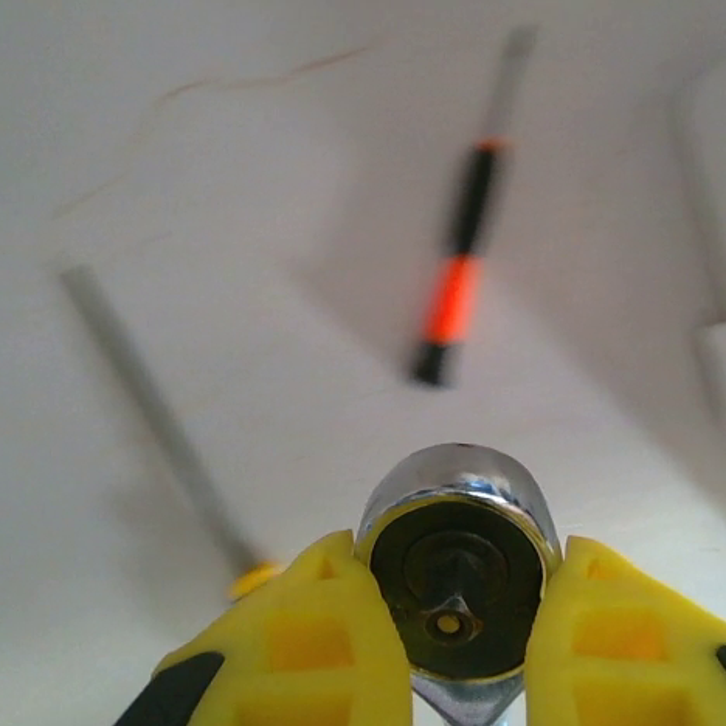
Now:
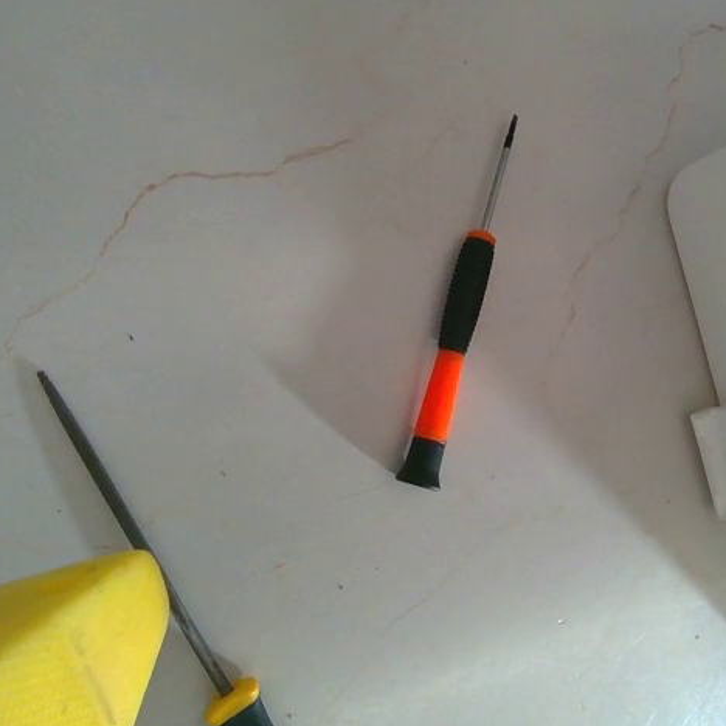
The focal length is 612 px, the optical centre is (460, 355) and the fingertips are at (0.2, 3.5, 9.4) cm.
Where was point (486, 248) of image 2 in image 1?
[497, 156]
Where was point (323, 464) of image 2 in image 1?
[342, 364]
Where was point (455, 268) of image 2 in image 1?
[467, 176]
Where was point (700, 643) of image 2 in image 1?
[713, 554]
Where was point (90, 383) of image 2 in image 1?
[116, 285]
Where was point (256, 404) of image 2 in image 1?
[277, 305]
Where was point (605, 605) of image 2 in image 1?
[616, 513]
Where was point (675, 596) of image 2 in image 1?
[686, 508]
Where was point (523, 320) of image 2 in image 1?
[535, 230]
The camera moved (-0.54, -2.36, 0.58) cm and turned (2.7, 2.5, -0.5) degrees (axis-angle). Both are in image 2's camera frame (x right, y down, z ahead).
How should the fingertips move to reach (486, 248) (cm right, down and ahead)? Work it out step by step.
In image 1: (497, 156)
Lens distortion: small
Without the rotation = (497, 156) rotated by (-2.7, -2.5, 0.5) degrees = (472, 188)
Disparity in y = 188 − 248 = -60 px
Pixels from centre = 188 − 355 = -167 px
Depth = (focal length × move down − pixels from centre × move ahead) / disparity = (612 × (-2.36) − (-167) × 0.58) / (-60) = (-1444.32 − (-96.86)) / (-60) = -1347.46 / (-60) = 22.5 cm
Right of the camera = (x − centre x) × depth / focal length = (486 − 460) × 22.5 / 612 = 1.0 cm
Down from the camera = (y − centre y) × depth / focal length = (248 − 355) × 22.5 / 612 = -3.9 cm
From the fingertips = (right, down, depth) − fingertips = (1.0, -3.9, 22.5) − (0.2, 3.5, 9.4) = (0.8, -7.4, 13.1) cm
Would closing now pinch that exact spot? no
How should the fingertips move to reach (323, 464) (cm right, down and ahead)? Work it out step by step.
In image 1: (342, 364)
Lens distortion: small
Without the rotation = (342, 364) rotated by (-2.7, -2.5, 0.5) degrees = (314, 392)
Disparity in y = 392 − 464 = -72 px
Pixels from centre = 392 − 355 = 37 px
Depth = (focal length × move down − pixels from centre × move ahead) / disparity = (612 × (-2.36) − 37 × 0.58) / (-72) = (-1444.32 − 21.46) / (-72) = -1465.78 / (-72) = 20.4 cm
Right of the camera = (x − centre x) × depth / focal length = (323 − 460) × 20.4 / 612 = -4.6 cm
Down from the camera = (y − centre y) × depth / focal length = (464 − 355) × 20.4 / 612 = 3.6 cm
From the fingertips = (right, down, depth) − fingertips = (-4.6, 3.6, 20.4) − (0.2, 3.5, 9.4) = (-4.8, 0.1, 11.0) cm
Would closing now pinch that exact spot? no
